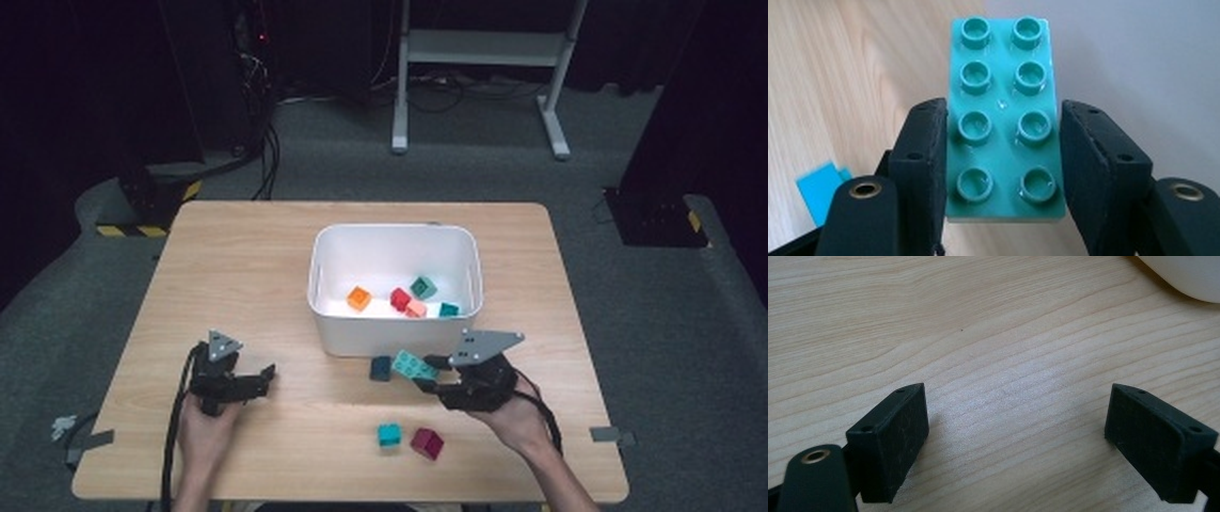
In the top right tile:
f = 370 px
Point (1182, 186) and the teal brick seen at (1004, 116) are 6.0 cm apart.
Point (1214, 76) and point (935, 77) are 17.5 cm apart.
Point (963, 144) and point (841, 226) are 5.6 cm apart.
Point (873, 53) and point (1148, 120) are 19.1 cm apart.
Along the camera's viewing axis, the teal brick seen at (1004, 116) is 12.2 cm out.
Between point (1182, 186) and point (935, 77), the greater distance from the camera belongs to point (935, 77).
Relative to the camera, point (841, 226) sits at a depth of 6.2 cm.
